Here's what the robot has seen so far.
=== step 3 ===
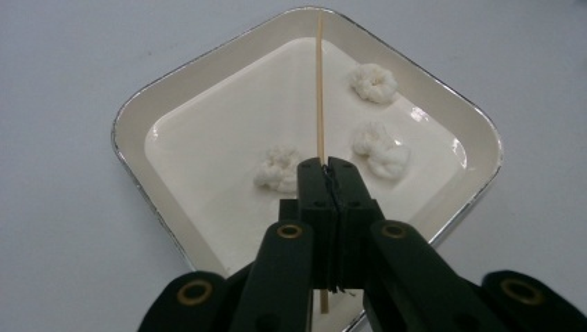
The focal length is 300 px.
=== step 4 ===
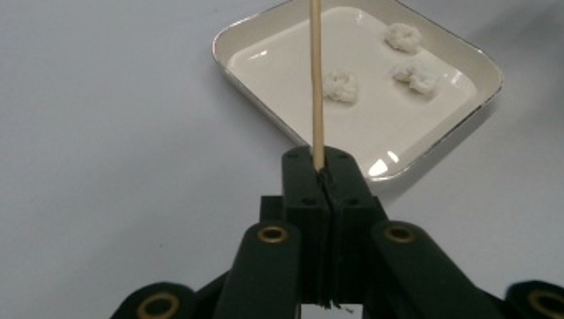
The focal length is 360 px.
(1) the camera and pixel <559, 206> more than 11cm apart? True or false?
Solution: True.
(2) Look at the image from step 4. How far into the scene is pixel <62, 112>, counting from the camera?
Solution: About 21.7cm.
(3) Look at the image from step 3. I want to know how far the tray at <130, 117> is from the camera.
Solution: About 15.5cm.
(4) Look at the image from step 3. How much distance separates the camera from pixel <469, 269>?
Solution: About 13.3cm.
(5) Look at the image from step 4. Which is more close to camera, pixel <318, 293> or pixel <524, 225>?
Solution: Pixel <318, 293>.
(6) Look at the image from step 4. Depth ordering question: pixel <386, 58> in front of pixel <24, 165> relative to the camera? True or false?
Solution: False.
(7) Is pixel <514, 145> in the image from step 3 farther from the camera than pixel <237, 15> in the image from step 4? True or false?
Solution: False.
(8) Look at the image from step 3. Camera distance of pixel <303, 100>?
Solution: About 17.6cm.
